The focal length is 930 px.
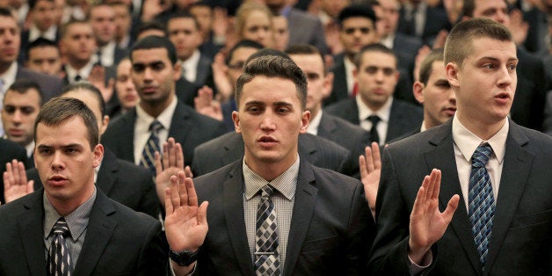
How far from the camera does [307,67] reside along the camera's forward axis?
773 cm

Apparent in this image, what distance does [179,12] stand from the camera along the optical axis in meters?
11.2

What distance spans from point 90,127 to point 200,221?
0.92 metres

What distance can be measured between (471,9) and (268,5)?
422 centimetres

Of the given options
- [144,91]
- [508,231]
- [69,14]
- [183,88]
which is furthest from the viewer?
[69,14]

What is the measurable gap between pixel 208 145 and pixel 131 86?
268cm

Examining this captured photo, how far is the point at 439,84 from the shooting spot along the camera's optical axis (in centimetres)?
660

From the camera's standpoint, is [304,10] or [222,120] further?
[304,10]

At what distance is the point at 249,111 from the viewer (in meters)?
4.79

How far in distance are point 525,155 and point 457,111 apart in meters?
0.42

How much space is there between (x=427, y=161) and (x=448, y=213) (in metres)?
0.44

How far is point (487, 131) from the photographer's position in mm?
4695

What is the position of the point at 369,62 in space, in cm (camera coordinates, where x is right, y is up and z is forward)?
(86, 69, 858)

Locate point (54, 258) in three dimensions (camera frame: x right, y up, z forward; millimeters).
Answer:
(-1129, -615, 4738)

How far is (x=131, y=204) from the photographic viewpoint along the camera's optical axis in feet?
20.2

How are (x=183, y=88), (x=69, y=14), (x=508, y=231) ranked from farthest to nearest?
(x=69, y=14), (x=183, y=88), (x=508, y=231)

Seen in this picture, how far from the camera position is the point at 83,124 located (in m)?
4.99

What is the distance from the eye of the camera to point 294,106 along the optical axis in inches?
190

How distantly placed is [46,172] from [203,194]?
0.83 m

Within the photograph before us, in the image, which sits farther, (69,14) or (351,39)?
(69,14)

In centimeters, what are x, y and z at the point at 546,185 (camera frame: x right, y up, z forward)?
(131, -23, 453)

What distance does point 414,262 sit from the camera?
4402 millimetres

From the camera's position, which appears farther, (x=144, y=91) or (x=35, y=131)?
(x=144, y=91)
